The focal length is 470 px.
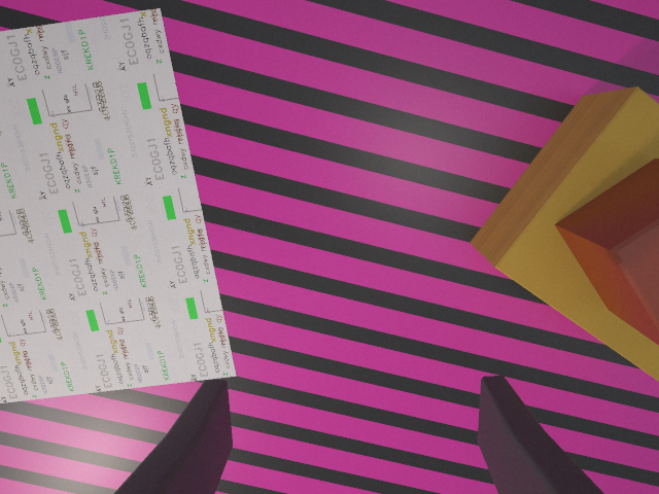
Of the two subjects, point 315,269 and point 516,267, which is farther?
point 315,269

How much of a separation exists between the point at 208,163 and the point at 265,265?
6.5 centimetres

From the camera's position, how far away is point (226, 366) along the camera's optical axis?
0.293m

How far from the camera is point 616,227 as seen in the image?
0.171 m

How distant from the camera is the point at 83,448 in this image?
0.312m

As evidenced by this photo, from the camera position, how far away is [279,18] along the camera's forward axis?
24.5 centimetres

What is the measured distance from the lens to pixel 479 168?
10.09 inches

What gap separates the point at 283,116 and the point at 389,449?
21.5 centimetres

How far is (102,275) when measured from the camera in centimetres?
28.3

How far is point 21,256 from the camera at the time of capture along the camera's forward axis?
283 mm

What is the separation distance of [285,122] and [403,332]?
13.9cm

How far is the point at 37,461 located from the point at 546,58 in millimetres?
393

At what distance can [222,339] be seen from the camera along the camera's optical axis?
289 mm

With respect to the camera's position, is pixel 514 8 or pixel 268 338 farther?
pixel 268 338

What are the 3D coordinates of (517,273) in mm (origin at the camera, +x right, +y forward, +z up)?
(88, 216, -12)

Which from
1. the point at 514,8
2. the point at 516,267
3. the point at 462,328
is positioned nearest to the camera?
the point at 516,267

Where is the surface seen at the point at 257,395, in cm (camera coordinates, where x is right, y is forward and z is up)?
(-4.4, 29.7, -9.3)
